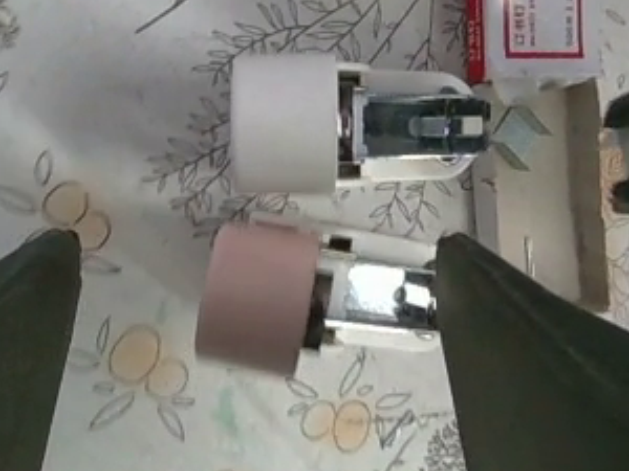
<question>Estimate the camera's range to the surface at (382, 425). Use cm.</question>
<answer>21.6 centimeters.</answer>
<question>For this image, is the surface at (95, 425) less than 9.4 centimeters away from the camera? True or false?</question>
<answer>False.</answer>
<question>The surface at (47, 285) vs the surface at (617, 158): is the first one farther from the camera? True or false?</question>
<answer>False.</answer>
